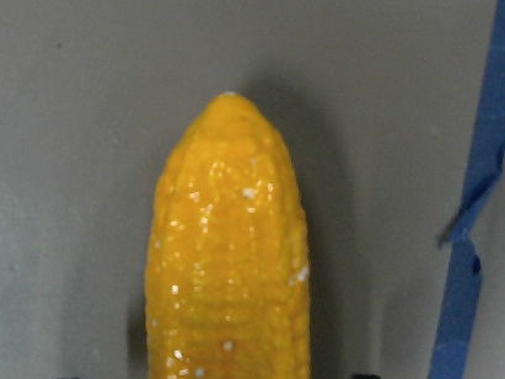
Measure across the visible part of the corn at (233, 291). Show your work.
True size: about 3.6 cm
Edges: (147, 293), (307, 291)
Size in pixels = sqrt((307 - 147)^2 + (293 - 291)^2) = 160 px
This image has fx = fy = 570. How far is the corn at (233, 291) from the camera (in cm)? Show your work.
Distance from the camera = focal length * true size / size in pixels = 570 * 3.6 / 160 = 12.8 cm
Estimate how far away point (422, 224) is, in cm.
15.6
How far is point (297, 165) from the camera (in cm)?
15.4
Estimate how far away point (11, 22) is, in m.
0.15
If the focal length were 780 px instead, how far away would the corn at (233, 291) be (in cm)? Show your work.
Distance from the camera = focal length * true size / size in pixels = 780 * 3.6 / 160 = 17.6 cm
